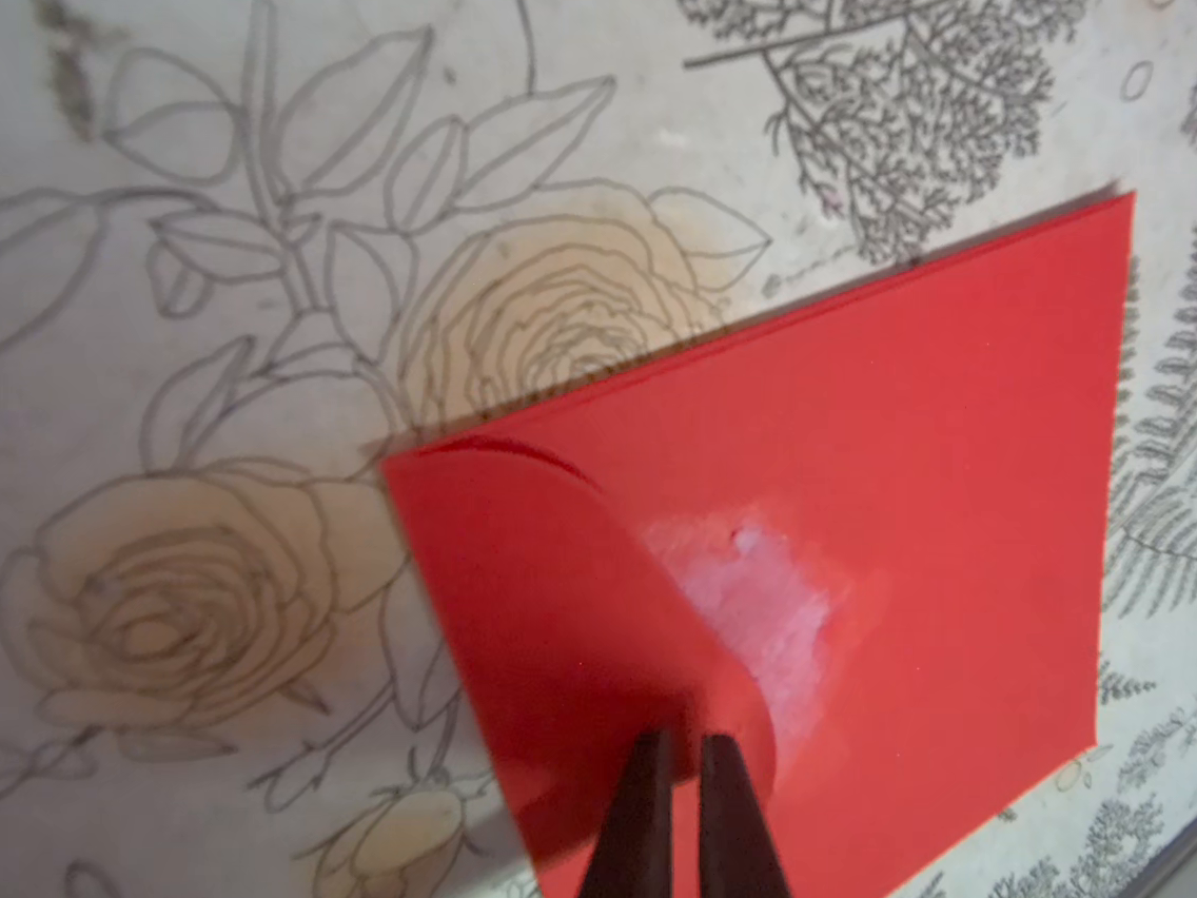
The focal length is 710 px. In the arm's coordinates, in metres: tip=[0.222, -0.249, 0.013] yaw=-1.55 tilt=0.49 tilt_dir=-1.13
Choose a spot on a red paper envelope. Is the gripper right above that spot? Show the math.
Red paper envelope: at (779, 542)
Spot straight below the gripper: (699, 752)
Gap right in the picture ≈ 0.012 m
Gap up in the picture ≈ 0.027 m
Picture right, in the arm's axes = (cos(yaw), sin(yaw)) = (cos(-1.55), sin(-1.55)) = (0.021, -1.000)
Picture up, in the arm's axes = (-sin(yaw), cos(yaw)) = (1.000, 0.021)
Move = gap right · picture right + gap up · picture up = 0.012 · (0.021, -1.000) + 0.027 · (1.000, 0.021) = (0.027, -0.011) m
Goal = tip + move = (0.222, -0.249) + (0.027, -0.011) = (0.249, -0.260) m
Length of the move = √(0.027² + (-0.011)²) = 0.029 m
Lined up (within 0.02 m)? 0.029 ≥ 0.02, so no
